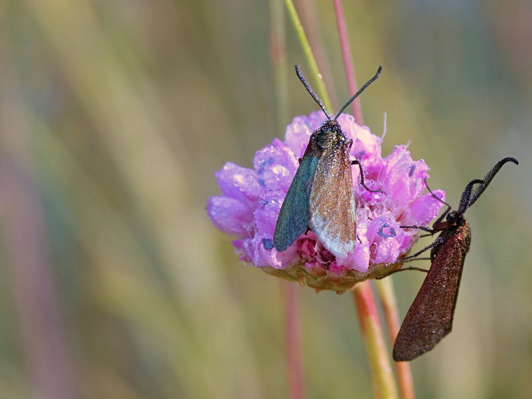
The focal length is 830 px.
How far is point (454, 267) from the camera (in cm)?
7.1
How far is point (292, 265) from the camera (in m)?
0.07
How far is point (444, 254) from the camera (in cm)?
7.1
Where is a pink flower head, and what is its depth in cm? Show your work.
Location: (371, 212)
Edges: (206, 208), (441, 204)
Apparent size = sqrt((441 - 206)**2 + (208 - 204)**2) = 235 px
Actual size ~ 2.0 cm
Distance = focal length * actual size / apparent size = 830 * 2.0 / 235 = 7.1 cm
